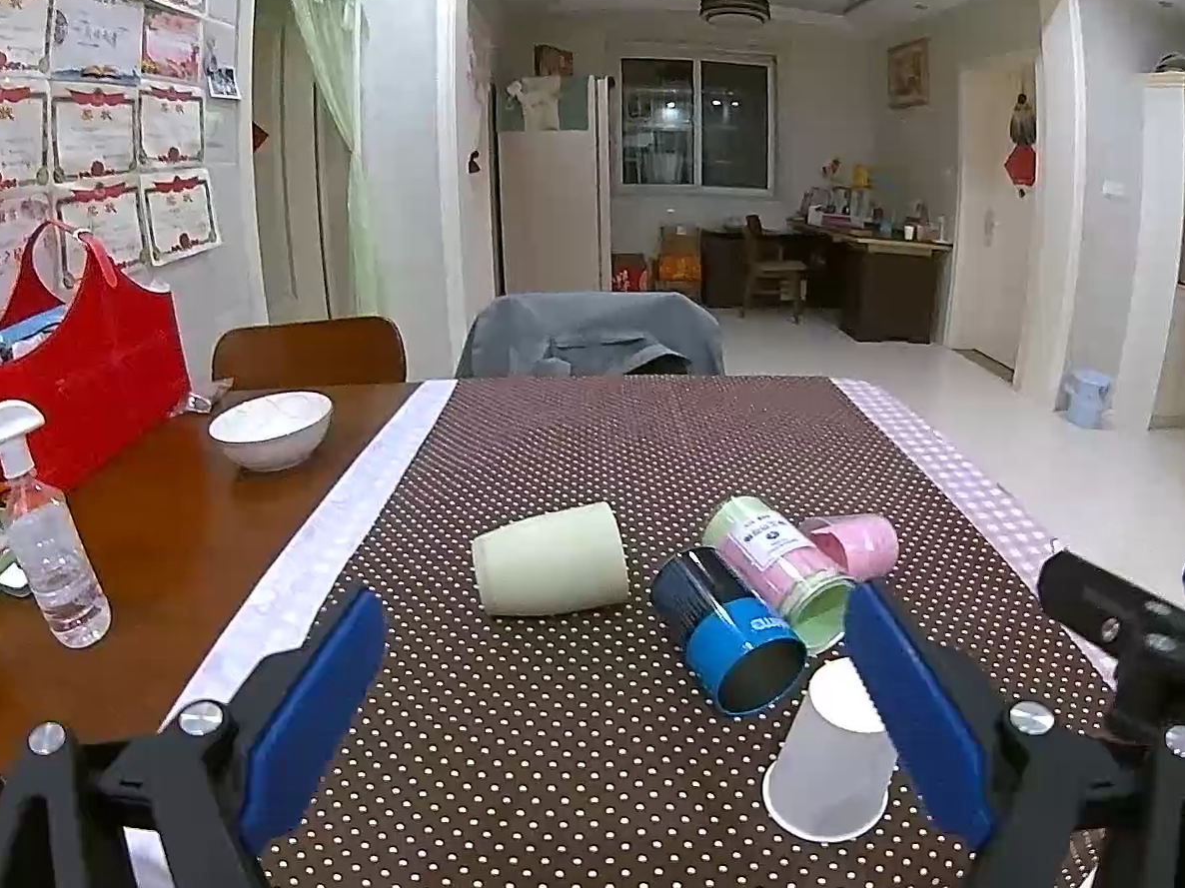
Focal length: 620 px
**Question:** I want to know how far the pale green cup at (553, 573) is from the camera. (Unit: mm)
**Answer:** 421

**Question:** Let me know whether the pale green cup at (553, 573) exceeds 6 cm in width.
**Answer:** yes

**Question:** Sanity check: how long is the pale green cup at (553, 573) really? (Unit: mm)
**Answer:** 107

